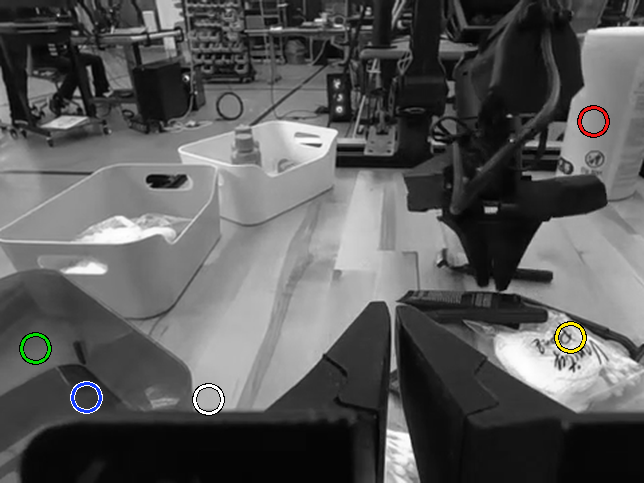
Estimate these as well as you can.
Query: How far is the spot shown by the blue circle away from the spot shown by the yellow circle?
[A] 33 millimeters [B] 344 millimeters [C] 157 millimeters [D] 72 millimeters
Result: [B] 344 millimeters
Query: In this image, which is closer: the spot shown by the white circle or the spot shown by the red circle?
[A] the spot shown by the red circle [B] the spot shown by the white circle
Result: [B] the spot shown by the white circle
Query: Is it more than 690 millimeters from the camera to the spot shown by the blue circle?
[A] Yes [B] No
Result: [B] No
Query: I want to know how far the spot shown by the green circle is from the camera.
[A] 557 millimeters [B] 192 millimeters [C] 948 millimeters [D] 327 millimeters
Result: [D] 327 millimeters
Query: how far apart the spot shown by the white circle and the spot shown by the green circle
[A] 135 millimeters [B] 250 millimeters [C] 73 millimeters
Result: [A] 135 millimeters
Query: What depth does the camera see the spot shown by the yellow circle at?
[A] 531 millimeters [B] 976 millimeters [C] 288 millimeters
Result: [C] 288 millimeters
